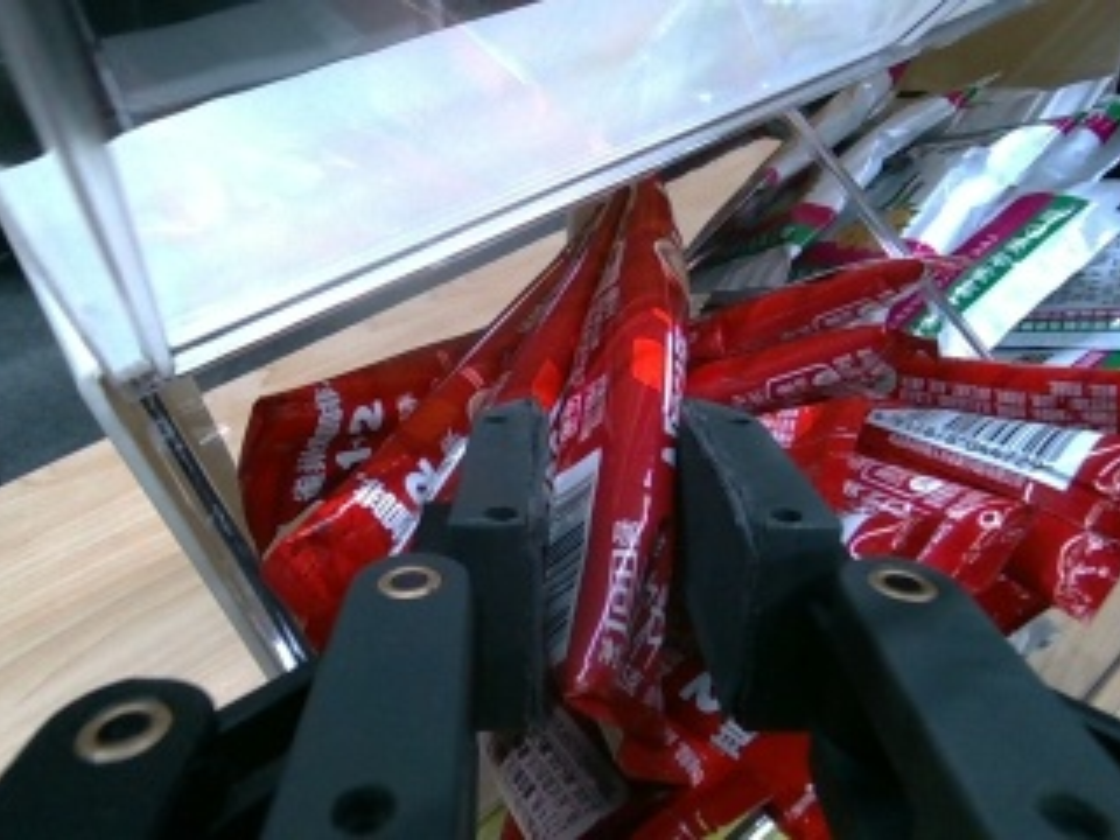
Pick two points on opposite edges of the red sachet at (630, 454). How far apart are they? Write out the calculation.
True size ≈ 1.5 cm
Opposite edges: (559, 449), (674, 457)
Size in the image = √((674 − 559)² + (457 − 449)²) = 115 px
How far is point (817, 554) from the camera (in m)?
0.07
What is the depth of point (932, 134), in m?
0.18
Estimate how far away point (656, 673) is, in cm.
8.3
